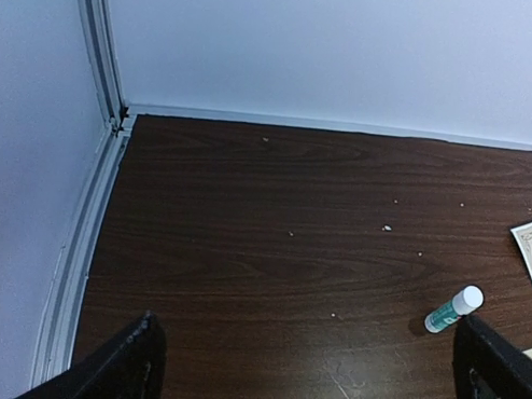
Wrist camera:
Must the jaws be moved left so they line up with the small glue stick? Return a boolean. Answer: false
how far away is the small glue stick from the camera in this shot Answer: 0.307 m
